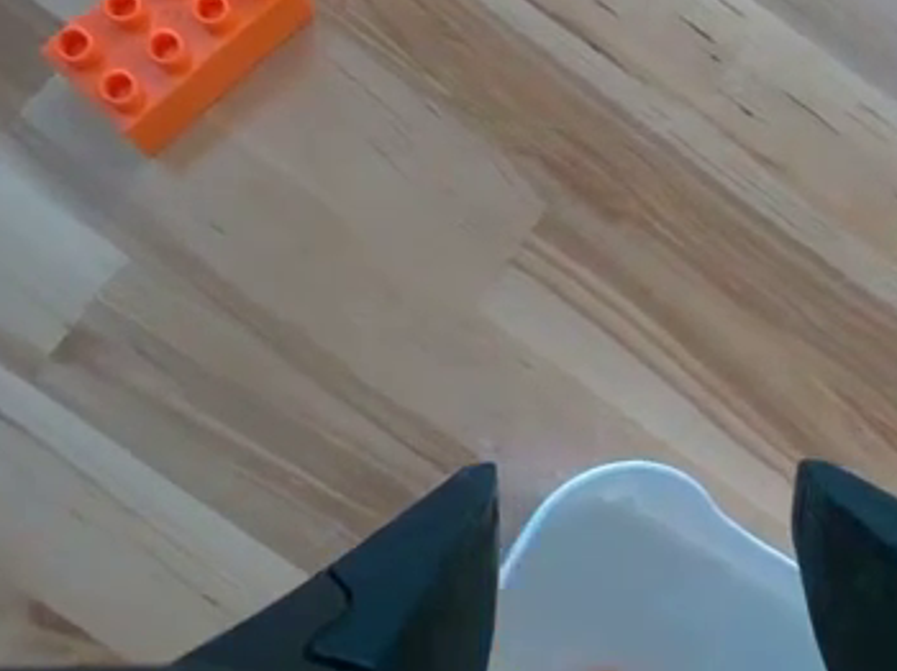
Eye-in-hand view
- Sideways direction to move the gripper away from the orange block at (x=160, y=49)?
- right
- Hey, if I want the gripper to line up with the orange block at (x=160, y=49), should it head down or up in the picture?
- up
